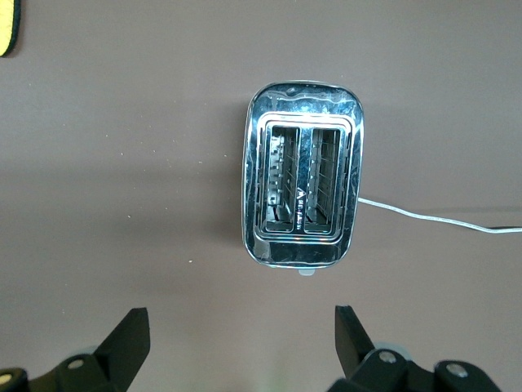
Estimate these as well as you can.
What would you say the width of the toaster is in cm?
Answer: 15.3
How long is the toaster in actual size in cm?
Answer: 24.3
Estimate how far from the lens the toaster is. Measure in cm.
Answer: 41.0
